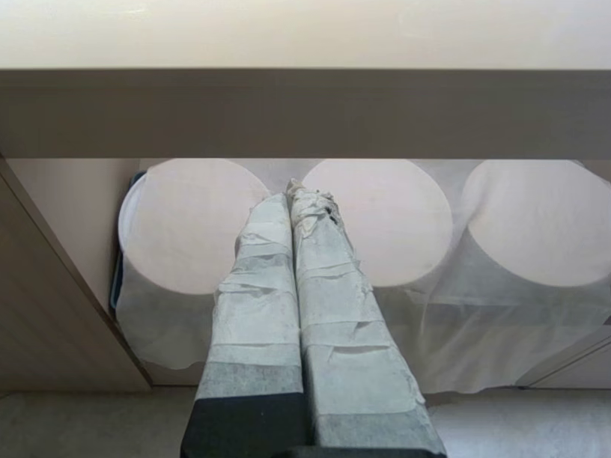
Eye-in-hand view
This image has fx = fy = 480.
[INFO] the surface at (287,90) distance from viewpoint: 32 cm
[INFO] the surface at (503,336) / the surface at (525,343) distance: 6 cm
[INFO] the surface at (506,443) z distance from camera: 106 cm
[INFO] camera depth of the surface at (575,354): 91 cm
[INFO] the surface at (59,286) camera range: 55 cm
